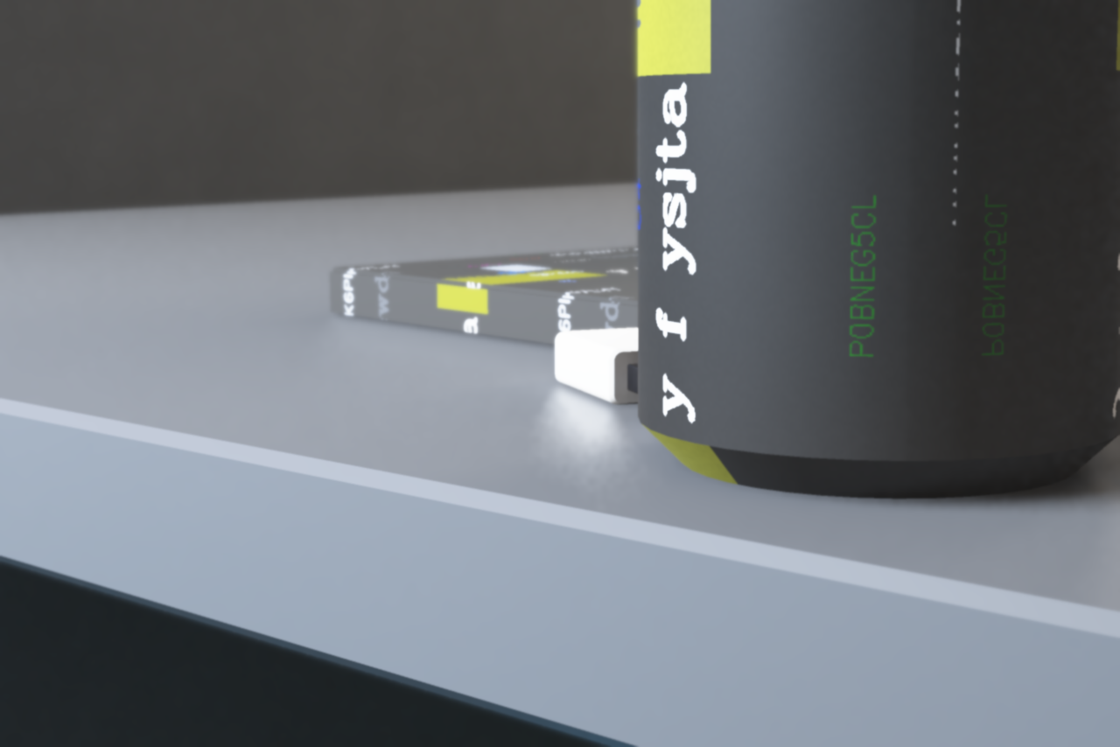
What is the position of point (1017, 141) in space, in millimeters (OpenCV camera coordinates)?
(55, -28, 230)

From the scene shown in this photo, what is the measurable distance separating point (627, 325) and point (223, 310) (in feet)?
0.444

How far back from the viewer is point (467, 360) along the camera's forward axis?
0.374 meters

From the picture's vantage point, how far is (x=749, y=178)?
0.235 metres

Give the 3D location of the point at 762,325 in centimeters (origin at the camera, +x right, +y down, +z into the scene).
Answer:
(2.5, -0.6, 23.7)

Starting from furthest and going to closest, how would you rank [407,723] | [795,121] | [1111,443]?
[407,723]
[1111,443]
[795,121]

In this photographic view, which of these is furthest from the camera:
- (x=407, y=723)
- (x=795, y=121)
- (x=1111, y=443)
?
(x=407, y=723)

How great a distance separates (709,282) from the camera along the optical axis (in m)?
0.242

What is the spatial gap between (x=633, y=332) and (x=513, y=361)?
4.1 cm

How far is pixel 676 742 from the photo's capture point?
22.6cm

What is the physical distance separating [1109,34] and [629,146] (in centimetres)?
100.2

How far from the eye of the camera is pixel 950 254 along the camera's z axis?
0.230m

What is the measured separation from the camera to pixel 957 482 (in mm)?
237

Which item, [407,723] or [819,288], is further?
[407,723]

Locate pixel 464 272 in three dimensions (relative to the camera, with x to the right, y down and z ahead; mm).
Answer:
(-22, -24, 443)

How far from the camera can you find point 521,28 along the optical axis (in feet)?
3.779

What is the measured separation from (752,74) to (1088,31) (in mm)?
42

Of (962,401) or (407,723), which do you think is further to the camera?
(407,723)

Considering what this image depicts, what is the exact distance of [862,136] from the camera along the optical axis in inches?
8.99

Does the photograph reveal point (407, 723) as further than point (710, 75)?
Yes

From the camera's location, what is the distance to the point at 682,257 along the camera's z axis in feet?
0.805

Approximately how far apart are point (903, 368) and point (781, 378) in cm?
1.5

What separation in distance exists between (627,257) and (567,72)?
2.361 feet
